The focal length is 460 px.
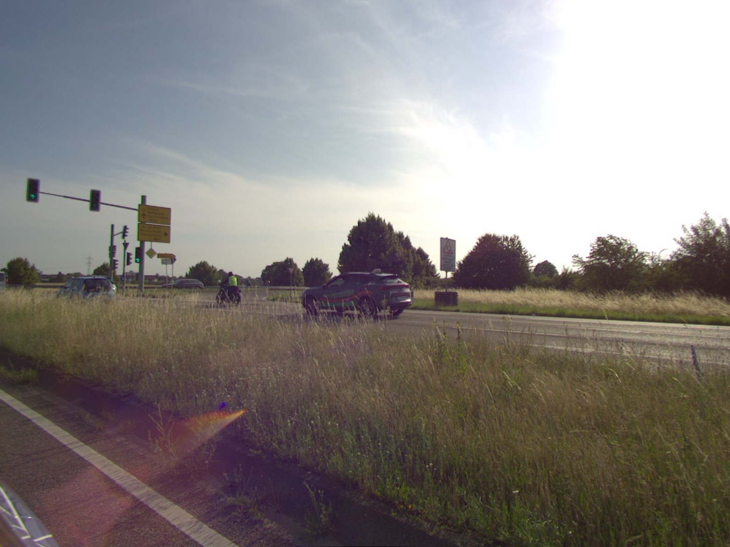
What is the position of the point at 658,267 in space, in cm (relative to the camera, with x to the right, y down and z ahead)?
(2178, -42, 3364)

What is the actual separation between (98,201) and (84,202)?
33.6 inches

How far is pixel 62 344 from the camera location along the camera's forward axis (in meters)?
8.18

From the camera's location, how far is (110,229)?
50.3 m

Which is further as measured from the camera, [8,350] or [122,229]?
[122,229]

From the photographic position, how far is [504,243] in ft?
205

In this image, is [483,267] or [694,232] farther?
[483,267]

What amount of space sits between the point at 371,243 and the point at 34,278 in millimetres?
58622

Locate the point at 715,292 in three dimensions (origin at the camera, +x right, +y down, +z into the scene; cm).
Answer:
(2656, 140, 3433)

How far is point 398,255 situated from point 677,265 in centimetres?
2249

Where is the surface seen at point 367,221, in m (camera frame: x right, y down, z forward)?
(0.25, -4.81, 43.25)

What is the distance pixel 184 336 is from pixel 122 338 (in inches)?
46.5

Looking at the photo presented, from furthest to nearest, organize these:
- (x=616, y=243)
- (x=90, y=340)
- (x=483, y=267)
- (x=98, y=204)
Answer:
(x=483, y=267) → (x=616, y=243) → (x=98, y=204) → (x=90, y=340)

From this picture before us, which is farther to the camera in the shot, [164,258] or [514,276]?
[514,276]

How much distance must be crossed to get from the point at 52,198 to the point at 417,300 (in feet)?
89.7

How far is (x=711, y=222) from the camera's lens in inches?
1384

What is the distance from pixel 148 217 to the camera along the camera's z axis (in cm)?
3437

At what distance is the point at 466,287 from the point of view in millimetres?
62462

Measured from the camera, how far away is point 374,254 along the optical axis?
40877 mm

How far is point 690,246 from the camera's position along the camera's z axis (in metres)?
36.3

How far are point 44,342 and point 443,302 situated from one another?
16693 mm

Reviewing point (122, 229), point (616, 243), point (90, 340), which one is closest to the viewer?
point (90, 340)

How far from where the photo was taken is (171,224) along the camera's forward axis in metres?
35.5
